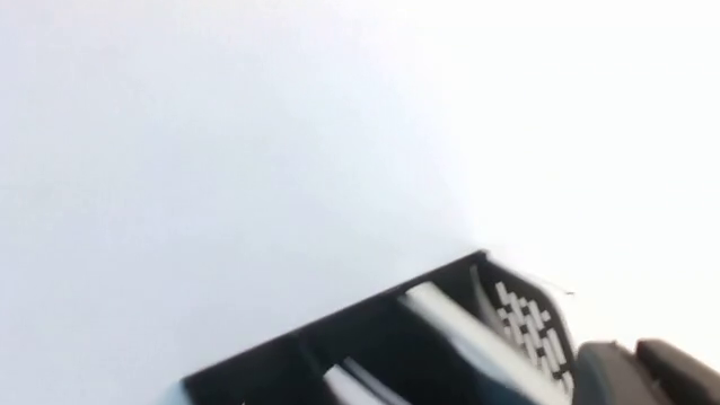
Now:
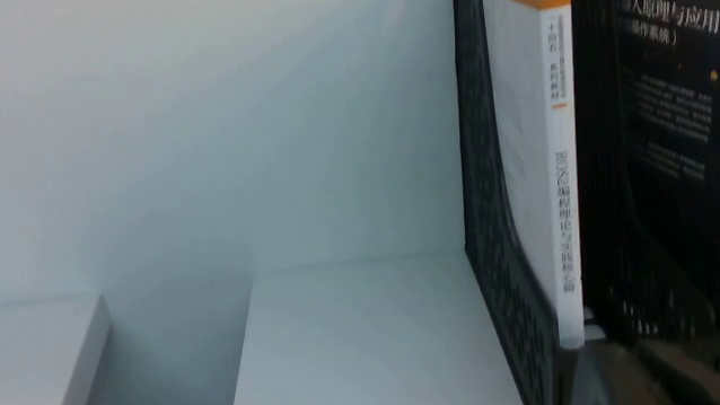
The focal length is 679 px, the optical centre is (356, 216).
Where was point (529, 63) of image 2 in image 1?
out of view
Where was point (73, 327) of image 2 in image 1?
out of view
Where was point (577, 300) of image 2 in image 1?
out of view
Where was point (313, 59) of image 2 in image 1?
out of view
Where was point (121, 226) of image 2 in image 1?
out of view
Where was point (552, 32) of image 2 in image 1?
out of view
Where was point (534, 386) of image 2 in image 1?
out of view
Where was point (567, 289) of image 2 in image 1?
out of view
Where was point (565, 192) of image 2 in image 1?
out of view
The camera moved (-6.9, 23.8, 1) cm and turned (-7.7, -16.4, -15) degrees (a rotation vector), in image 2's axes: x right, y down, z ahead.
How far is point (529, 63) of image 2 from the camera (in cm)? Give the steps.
Match in image 1: out of view, so can't triangulate
Depth by eye ≈ 34.7 cm
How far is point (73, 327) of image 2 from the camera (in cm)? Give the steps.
Match in image 1: out of view, so can't triangulate
Depth by eye ≈ 60.5 cm
